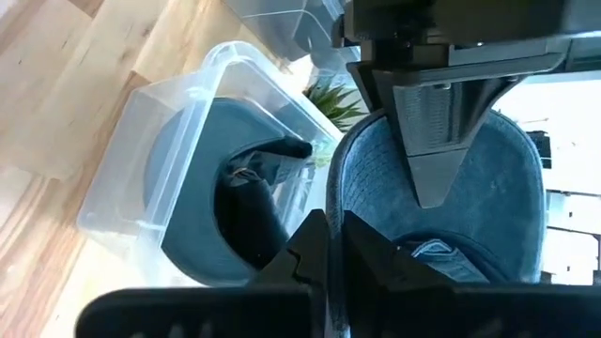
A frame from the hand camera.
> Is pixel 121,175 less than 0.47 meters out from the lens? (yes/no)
Yes.
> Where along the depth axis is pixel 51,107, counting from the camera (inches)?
From the lens, pixel 51,107 is about 9.5 inches away.
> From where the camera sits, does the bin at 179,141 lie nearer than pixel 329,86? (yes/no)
Yes.
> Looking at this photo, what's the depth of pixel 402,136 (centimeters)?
The camera is separated from pixel 402,136 by 12.7 centimeters.
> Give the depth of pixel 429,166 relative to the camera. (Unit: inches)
Along the camera's viewing axis, pixel 429,166 is 5.5 inches out.
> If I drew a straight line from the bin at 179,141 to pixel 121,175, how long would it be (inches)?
Pixel 121,175 lies at a distance from the bin at 179,141 of about 5.9 inches.
